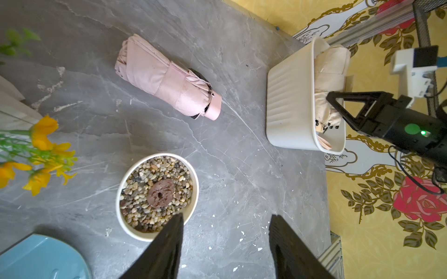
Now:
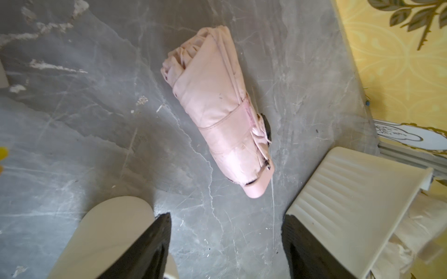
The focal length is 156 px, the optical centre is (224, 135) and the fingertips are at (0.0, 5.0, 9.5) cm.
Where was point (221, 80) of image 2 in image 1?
[148, 58]
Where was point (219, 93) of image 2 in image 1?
[151, 65]
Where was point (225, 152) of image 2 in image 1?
[177, 97]
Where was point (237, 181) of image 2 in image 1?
[198, 112]
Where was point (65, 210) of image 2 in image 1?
[112, 184]
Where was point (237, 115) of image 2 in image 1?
[170, 73]
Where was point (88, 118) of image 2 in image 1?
[96, 125]
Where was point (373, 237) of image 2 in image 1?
[307, 99]
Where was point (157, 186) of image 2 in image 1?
[158, 149]
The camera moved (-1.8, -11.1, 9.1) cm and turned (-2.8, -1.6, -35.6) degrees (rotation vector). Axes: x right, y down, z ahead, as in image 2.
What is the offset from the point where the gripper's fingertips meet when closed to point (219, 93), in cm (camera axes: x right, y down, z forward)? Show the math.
In image 1: (151, 65)
Lens distortion: small
Corrected for the turn = (151, 65) rotated by (2.8, 1.6, 35.6) degrees = (211, 28)
Disparity in y = 28 - 93 = -65 px
Pixels from centre = 28 - 135 = -107 px
Depth = (focal length * move down - pixels from centre * move ahead) / disparity = (156 * (-11.1) - (-107) * 9.1) / (-65) = (-1731.6 - (-973.7)) / (-65) = -757.9 / (-65) = 11.7 cm
Right of the camera: about -0.4 cm
Down from the camera: about -2.9 cm
Offset = (right, down, depth) - fingertips = (-0.4, -2.9, 11.7) - (0.0, 5.0, 9.5) = (-0.4, -7.9, 2.2) cm
Between the fingers? no
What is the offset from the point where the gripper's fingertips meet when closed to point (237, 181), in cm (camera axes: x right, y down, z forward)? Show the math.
In image 1: (198, 112)
Lens distortion: small
Corrected for the turn = (198, 112) rotated by (2.8, 1.6, 35.6) degrees = (223, 95)
Disparity in y = 95 - 181 = -86 px
Pixels from centre = 95 - 135 = -40 px
Depth = (focal length * move down - pixels from centre * move ahead) / disparity = (156 * (-11.1) - (-40) * 9.1) / (-86) = (-1731.6 - (-364)) / (-86) = -1367.6 / (-86) = 15.9 cm
Right of the camera: about 1.3 cm
Down from the camera: about 4.4 cm
Offset = (right, down, depth) - fingertips = (1.3, 4.4, 15.9) - (0.0, 5.0, 9.5) = (1.3, -0.6, 6.4) cm
Between the fingers? no
